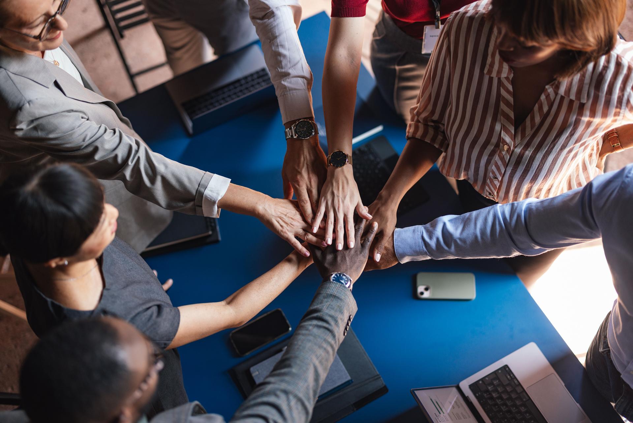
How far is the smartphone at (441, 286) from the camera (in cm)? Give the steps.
Edges: (414, 285), (475, 286)
True size across the view ≈ 21.2 cm
Size in the image = √((475 − 414)² + (286 − 285)²) = 61 px
Focal length ≈ 440 px
Distance = focal length × true size ÷ size in the image = 440 × 21.2 ÷ 61 = 152.9 cm
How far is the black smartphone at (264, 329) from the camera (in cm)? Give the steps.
Edges: (231, 346), (286, 318)
True size across the view ≈ 20.8 cm
Size in the image = √((286 − 231)² + (346 − 318)²) = 62 px
Distance = focal length × true size ÷ size in the image = 440 × 20.8 ÷ 62 = 147.6 cm
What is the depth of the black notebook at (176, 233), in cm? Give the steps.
Edges: (141, 253), (220, 237)
True size across the view ≈ 30.7 cm
Size in the image = √((220 − 141)² + (253 − 237)²) = 81 px
Distance = focal length × true size ÷ size in the image = 440 × 30.7 ÷ 81 = 166.8 cm
